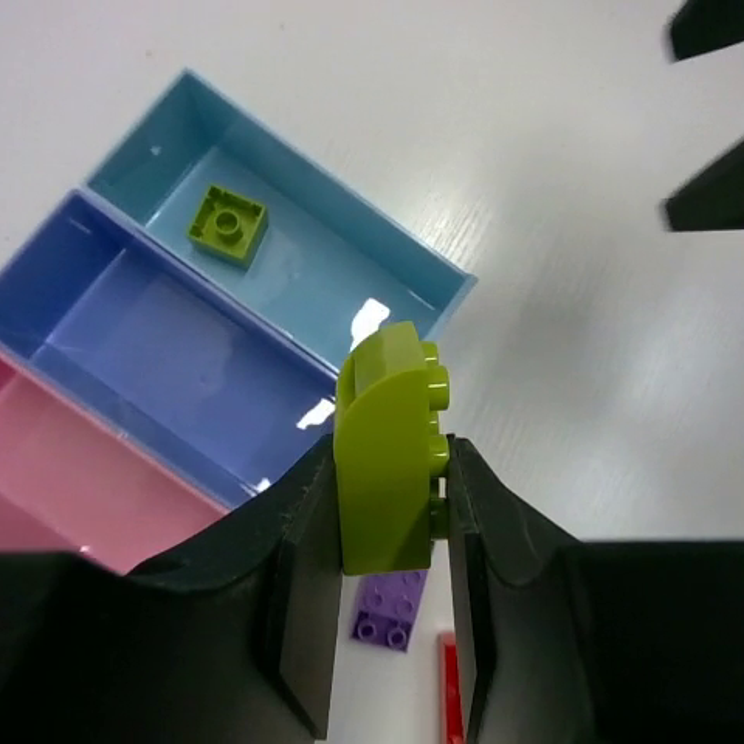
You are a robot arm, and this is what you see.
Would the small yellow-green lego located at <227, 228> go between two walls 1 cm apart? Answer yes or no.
No.
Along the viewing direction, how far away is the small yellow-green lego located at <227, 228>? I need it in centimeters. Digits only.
32.9
